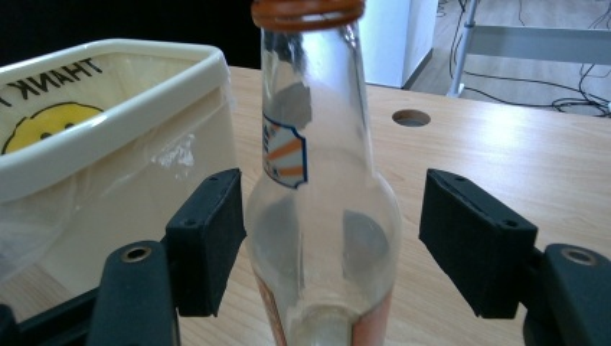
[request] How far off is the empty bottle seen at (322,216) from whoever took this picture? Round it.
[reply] The depth is 10 cm.
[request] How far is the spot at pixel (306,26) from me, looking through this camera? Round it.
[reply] Roughly 7 cm from the viewpoint.
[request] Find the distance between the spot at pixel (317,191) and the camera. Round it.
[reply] Its depth is about 9 cm.
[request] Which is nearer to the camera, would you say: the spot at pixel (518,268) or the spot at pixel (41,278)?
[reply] The spot at pixel (518,268) is closer to the camera.
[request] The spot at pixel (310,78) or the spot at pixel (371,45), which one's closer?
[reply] It's the spot at pixel (310,78).
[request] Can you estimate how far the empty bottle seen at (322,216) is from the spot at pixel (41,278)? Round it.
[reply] Estimated: 28 cm.
